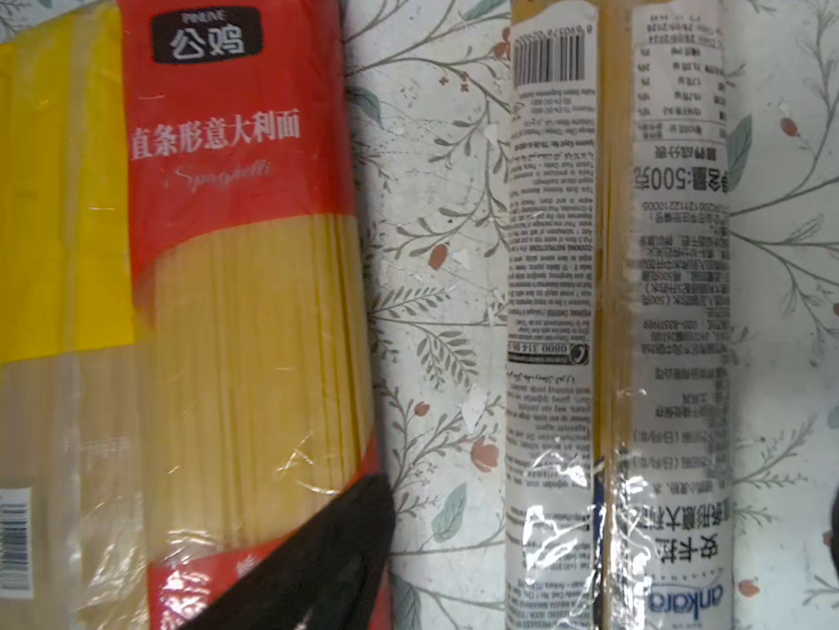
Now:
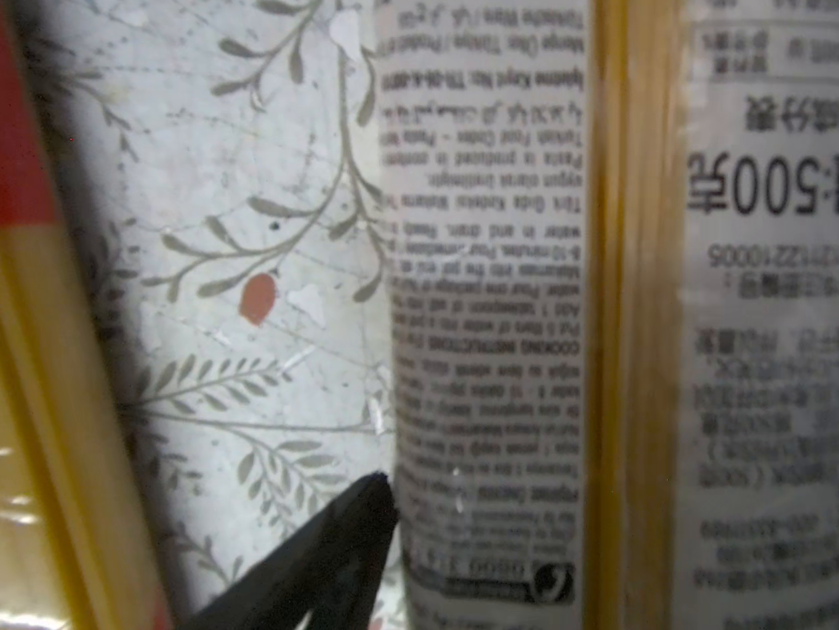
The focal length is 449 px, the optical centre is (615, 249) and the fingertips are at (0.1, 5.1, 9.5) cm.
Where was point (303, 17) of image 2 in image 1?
[473, 127]
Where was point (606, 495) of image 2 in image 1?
[602, 311]
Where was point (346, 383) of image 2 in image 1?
[477, 299]
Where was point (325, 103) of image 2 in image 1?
[479, 164]
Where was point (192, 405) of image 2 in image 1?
[398, 313]
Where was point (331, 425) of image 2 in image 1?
[467, 322]
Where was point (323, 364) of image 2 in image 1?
[466, 289]
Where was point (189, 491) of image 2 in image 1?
[390, 360]
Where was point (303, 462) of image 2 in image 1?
[451, 343]
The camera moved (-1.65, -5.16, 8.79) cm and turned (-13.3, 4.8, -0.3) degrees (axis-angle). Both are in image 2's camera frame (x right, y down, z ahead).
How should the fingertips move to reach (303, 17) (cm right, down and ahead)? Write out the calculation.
Match in image 1: (473, 127)
Lens distortion: small
Corrected for the turn = (473, 127) rotated by (13.3, -4.8, 0.3) degrees = (414, -2)
Shift in x = 414 - 303 = 111 px
Pixels from centre = 414 - 615 = -201 px
Depth = (focal length × move right - pixels from centre × move ahead) / shift = (449 × (-1.65) - (-201) × 8.79) / 111 = (-740.85 - (-1766.79)) / 111 = 1025.94 / 111 = 9.2 cm
Right of the camera ≈ -6.3 cm
Down from the camera ≈ -4.5 cm
Offset = (right, down, depth) - fingertips = (-6.3, -4.5, 9.2) - (0.1, 5.1, 9.5) = (-6.4, -9.6, -0.3) cm
Between the fingers? no
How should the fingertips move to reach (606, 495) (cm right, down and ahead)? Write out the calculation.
Match in image 1: (602, 311)
Lens distortion: small
Corrected for the turn = (602, 311) rotated by (13.3, -4.8, 0.3) degrees = (564, 206)
Shift in y = 206 - 495 = -289 px
Pixels from centre = 206 - 249 = -43 px
Depth = (focal length × move down - pixels from centre × move ahead) / shift = (449 × (-5.16) - (-43) × 8.79) / (-289) = (-2316.84 - (-377.97)) / (-289) = -1938.87 / (-289) = 6.7 cm
Right of the camera ≈ -0.1 cm
Down from the camera ≈ 3.4 cm
Offset = (right, down, depth) - fingertips = (-0.1, 3.4, 6.7) - (0.1, 5.1, 9.5) = (-0.2, -1.7, -2.8) cm
Between the fingers? no
